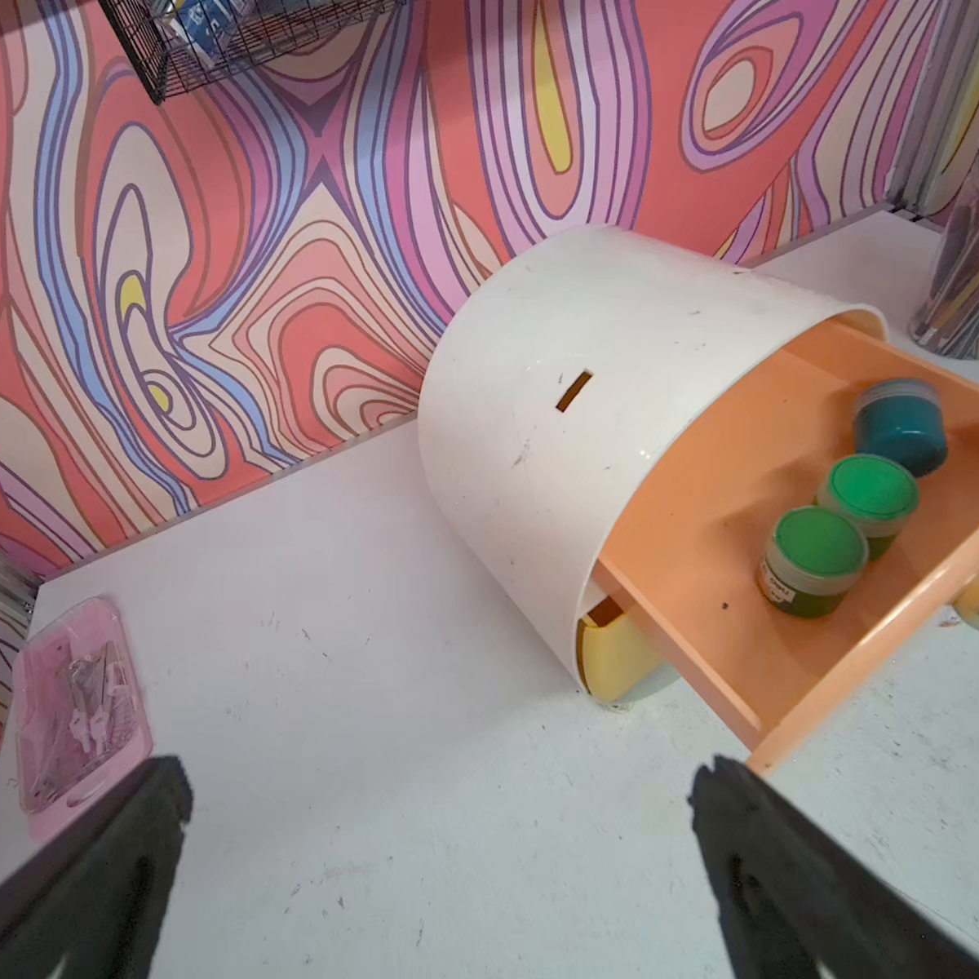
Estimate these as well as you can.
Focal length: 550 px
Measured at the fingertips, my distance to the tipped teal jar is 28.2 cm.
